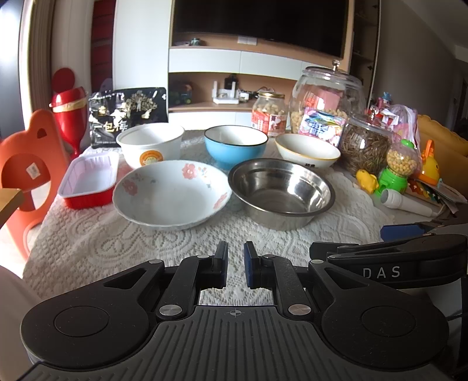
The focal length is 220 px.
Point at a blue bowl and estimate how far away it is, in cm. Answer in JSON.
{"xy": [231, 137], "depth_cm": 52.6}
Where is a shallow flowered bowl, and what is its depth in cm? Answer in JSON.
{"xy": [171, 195], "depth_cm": 37.8}
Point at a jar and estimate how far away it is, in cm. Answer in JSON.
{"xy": [270, 109], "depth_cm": 66.3}
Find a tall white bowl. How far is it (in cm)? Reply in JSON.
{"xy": [160, 148], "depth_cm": 38.9}
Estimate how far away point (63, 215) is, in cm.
29.8
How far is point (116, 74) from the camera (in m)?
1.363
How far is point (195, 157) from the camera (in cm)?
52.5
